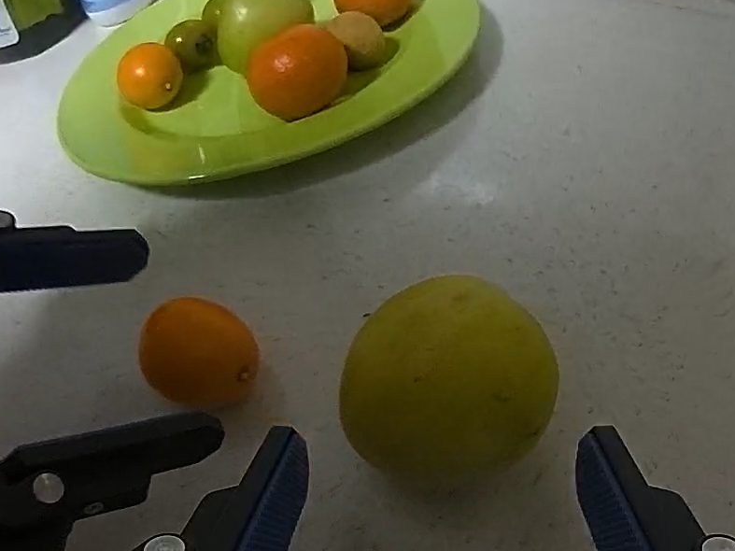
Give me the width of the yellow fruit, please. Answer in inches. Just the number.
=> 2.0
